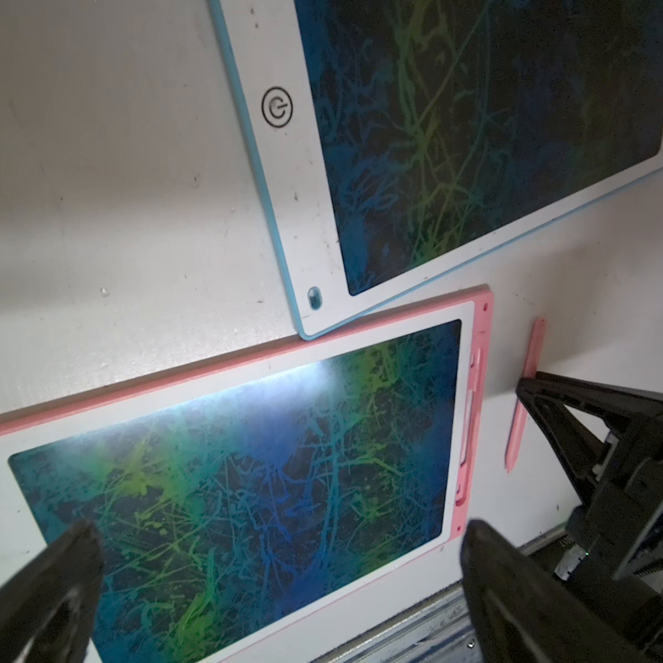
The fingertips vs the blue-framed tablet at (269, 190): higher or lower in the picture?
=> lower
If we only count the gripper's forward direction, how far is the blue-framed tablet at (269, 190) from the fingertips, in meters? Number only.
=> 0.103
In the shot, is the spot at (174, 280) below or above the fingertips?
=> above
